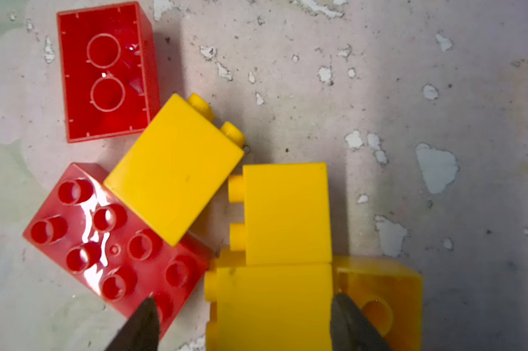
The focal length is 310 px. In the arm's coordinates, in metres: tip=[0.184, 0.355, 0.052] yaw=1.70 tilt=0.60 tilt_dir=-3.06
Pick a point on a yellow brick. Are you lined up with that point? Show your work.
Yellow brick: at (270, 318)
Where the gripper would land if lowered vertically: (236, 293)
Gap right in the image ≈ 0.011 m
Gap up in the image ≈ -0.007 m
Image right, in the arm's axes = (cos(yaw), sin(yaw)) = (cos(1.70), sin(1.70)) = (-0.129, 0.992)
Image up, in the arm's axes = (-sin(yaw), cos(yaw)) = (-0.992, -0.129)
Move = gap right · image right + gap up · image up = 0.011 · (-0.129, 0.992) + (-0.007) · (-0.992, -0.129) = (0.006, 0.012) m
New position = tip + move = (0.184, 0.355) + (0.006, 0.012) = (0.190, 0.367) m
Distance to move = √(0.006² + 0.012²) = 0.013 m
Lined up (within 0.02 m)? 0.013 < 0.02, so yes
